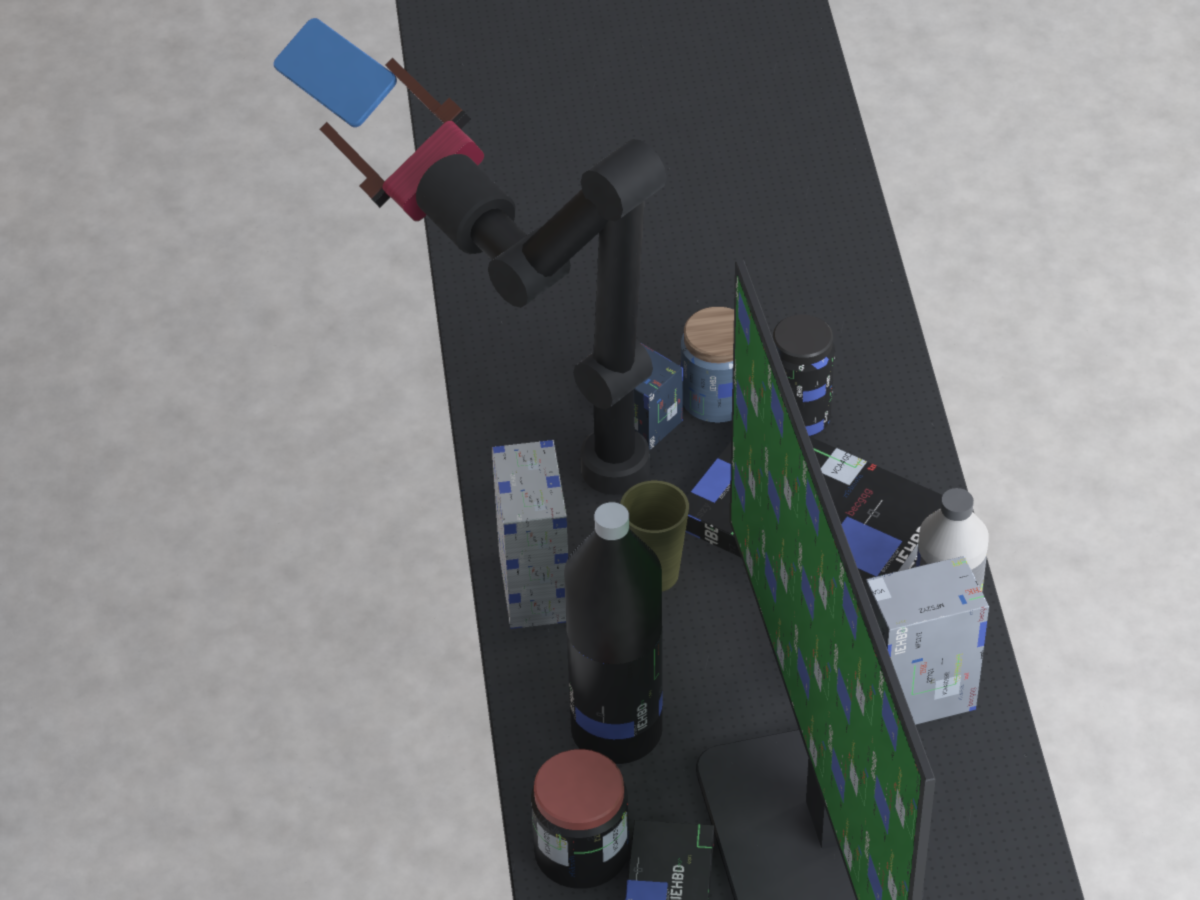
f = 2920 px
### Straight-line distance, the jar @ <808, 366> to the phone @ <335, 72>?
Close to 0.57 meters.

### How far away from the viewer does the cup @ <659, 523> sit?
Its depth is about 2.90 meters.

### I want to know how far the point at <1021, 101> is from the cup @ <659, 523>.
It comes to 2.04 meters.

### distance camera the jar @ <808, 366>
Estimated at 2.96 meters.

